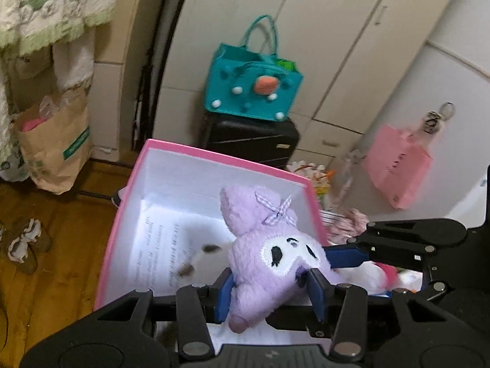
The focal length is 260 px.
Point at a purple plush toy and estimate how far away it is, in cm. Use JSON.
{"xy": [270, 255], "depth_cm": 15.3}
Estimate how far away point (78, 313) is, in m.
0.69
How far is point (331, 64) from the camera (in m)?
0.93
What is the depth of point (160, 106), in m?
0.89
